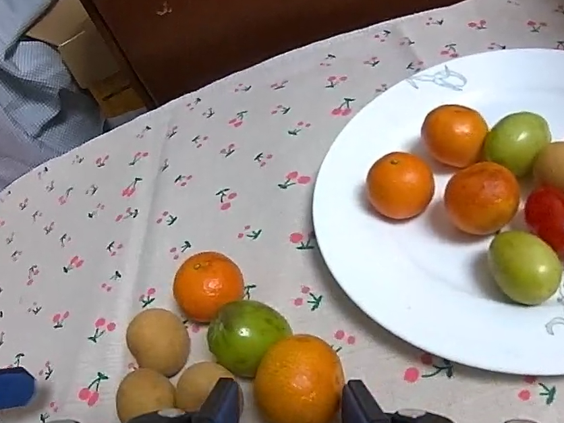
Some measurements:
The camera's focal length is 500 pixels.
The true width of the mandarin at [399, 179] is 30 millimeters.
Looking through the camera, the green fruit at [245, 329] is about 185 millimeters away.
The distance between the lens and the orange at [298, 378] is 163 millimeters.
